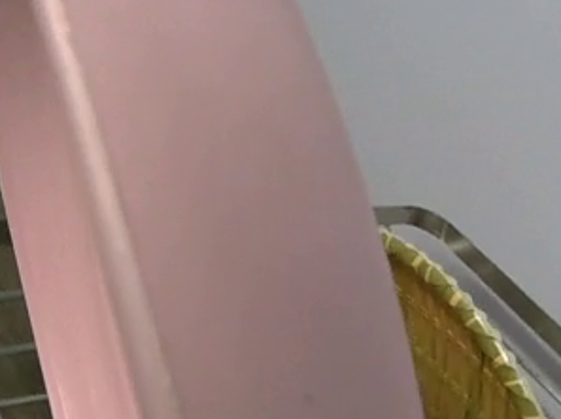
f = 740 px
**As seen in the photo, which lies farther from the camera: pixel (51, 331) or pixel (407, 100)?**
pixel (407, 100)

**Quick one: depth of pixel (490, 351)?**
24.0 centimeters

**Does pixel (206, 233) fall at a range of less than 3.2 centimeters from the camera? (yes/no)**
no

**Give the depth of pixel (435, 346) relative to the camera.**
26.7 centimeters

